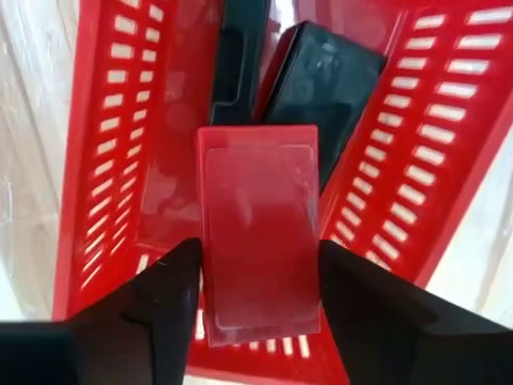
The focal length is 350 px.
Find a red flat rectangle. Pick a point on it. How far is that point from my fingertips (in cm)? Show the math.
Where the fingertips would meet: at (259, 254), depth ≈ 10.9 cm
Red flat rectangle: at (260, 231), depth ≈ 9.6 cm
Forward = object depth - fingertip depth = 9.6 - 10.9 = -1.3 cm
Right of the fingertips ≈ -0.1 cm
Down from the fingertips ≈ -0.8 cm
Total distance = sqrt(forward^2 + right^2 + down^2) = sqrt((-1.3)^2 + (-0.1)^2 + (-0.8)^2) = 1.5 cm
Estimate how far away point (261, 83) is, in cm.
13.9
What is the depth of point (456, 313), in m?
0.063
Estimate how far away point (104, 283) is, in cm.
13.3
